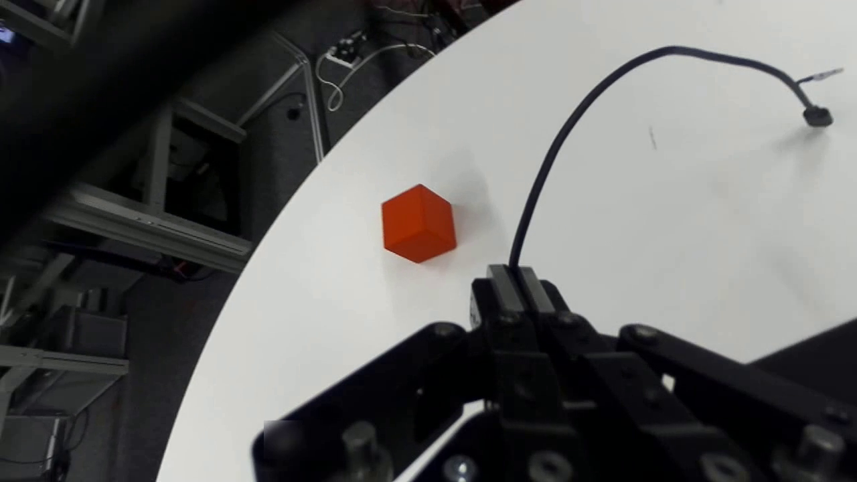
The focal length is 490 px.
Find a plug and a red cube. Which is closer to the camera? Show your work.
Plug: at (817, 116), depth ≈ 30.8 cm
Red cube: at (418, 224), depth ≈ 44.6 cm
Comparison: 30.8 < 44.6
Closer: plug
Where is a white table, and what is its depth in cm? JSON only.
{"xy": [302, 302], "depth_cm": 62.0}
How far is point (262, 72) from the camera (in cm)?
334.1
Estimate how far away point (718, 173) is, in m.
0.336
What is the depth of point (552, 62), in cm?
46.9
